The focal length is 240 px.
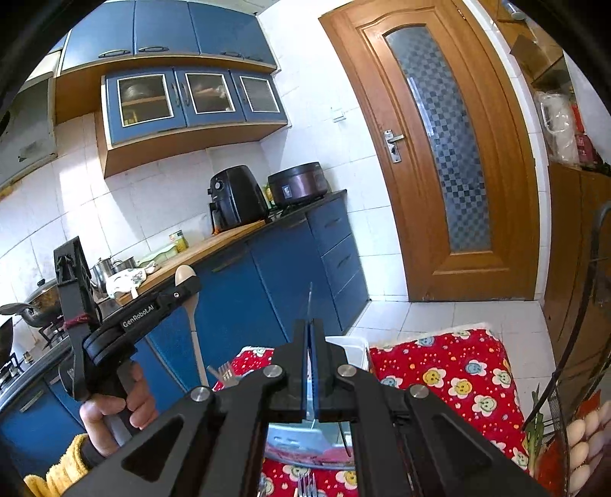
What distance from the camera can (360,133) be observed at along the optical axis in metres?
1.137

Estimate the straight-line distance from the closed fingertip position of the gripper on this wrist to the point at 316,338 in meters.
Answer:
0.027

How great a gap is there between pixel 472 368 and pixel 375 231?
1.170 meters

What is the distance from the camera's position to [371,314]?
1.470m

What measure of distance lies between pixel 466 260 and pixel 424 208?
38.2 centimetres

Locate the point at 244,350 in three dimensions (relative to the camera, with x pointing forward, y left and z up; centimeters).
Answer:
(56.4, 16.1, -21.8)

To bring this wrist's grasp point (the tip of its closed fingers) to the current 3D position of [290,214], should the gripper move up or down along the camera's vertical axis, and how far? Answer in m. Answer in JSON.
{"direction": "up", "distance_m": 0.254}

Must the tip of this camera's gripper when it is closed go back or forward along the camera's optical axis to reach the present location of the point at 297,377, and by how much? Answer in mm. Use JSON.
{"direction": "back", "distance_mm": 49}

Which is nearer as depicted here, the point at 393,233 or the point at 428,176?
the point at 428,176

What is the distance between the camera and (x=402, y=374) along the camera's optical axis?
0.344m

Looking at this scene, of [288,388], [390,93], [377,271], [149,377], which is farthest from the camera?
[377,271]

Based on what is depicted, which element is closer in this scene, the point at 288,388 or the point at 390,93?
the point at 288,388

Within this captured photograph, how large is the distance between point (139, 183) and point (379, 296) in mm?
1630

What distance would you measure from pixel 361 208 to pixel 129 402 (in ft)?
4.587

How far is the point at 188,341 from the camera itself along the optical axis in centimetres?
63.3

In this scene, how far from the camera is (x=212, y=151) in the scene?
1227 millimetres

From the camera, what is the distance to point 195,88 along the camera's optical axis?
80.2cm

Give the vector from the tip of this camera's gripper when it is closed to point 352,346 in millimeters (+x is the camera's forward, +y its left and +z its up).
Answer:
(234, -75, -96)

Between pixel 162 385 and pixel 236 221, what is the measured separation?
73.3cm

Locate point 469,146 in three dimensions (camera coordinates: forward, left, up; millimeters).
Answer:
(835, -800, 584)

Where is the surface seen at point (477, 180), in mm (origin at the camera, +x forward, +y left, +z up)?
(887, -856, 429)

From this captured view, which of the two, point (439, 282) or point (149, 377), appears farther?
point (439, 282)

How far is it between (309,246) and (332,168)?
1.863ft

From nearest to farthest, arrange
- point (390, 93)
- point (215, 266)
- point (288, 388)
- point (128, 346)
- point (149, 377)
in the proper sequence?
point (288, 388) < point (128, 346) < point (149, 377) < point (215, 266) < point (390, 93)

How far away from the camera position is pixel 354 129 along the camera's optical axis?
3.748 feet

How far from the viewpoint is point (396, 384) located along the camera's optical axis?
13.01 inches

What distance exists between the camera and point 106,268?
71.9 cm
